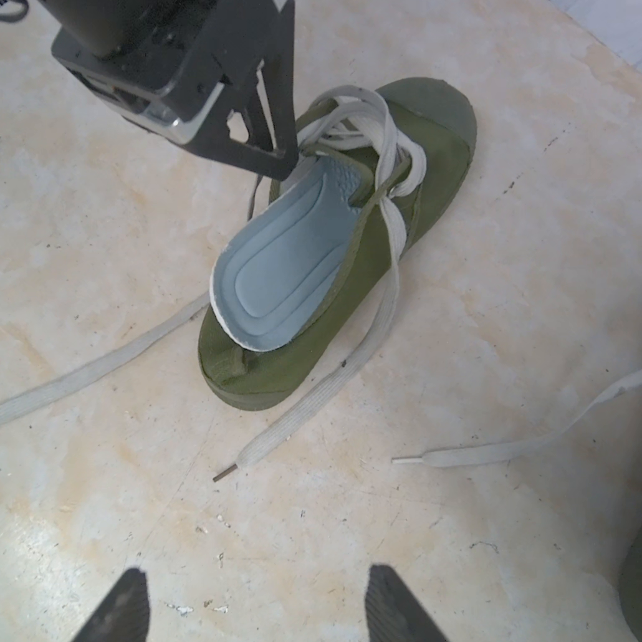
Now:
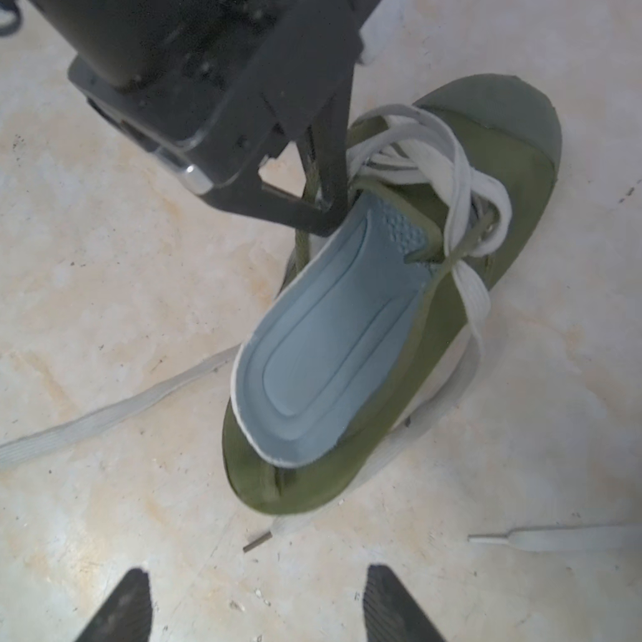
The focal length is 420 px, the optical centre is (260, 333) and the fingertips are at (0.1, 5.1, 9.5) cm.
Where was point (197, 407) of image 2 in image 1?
[164, 366]
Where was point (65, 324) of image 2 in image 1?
[43, 298]
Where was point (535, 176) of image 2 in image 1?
[453, 155]
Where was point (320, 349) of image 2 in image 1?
[280, 272]
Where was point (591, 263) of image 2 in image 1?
[482, 240]
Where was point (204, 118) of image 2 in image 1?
[173, 71]
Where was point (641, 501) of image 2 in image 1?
[523, 423]
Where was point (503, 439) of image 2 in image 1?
[417, 380]
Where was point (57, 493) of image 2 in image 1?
[38, 445]
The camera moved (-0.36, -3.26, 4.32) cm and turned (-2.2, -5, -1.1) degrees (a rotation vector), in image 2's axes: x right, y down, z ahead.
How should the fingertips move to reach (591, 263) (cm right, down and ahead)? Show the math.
Same point in image 1: (482, 240)
Lens distortion: small
Corrected for the turn = (482, 240) rotated by (2.2, 5, 1.1) degrees = (536, 222)
Parallax in x = 536 − 591 = -55 px
Pixels from centre = 536 − 260 = 276 px
Depth = (focal length × move right − pixels from centre × move ahead) / parallax = (420 × (-0.36) − 276 × 4.32) / (-55) = (-151.2 − 1192.32) / (-55) = -1343.52 / (-55) = 24.4 cm
Right of the camera ≈ 19.2 cm
Down from the camera ≈ -3.8 cm
From the fingertips = (right, down, depth) − fingertips = (19.2, -3.8, 24.4) − (0.1, 5.1, 9.5) = (19.1, -8.9, 14.9) cm
Between the fingers? no
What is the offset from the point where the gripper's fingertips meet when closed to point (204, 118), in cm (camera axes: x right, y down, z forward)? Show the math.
Same point in image 1: (173, 71)
Lens distortion: small, but non-square pixels can throw off triangulation
Depth ≈ 9.8 cm
Right of the camera ≈ -1.3 cm
Down from the camera ≈ -4.7 cm
From the fingertips = (right, down, depth) − fingertips = (-1.3, -4.7, 9.8) − (0.1, 5.1, 9.5) = (-1.4, -9.8, 0.3) cm
Between the fingers? no
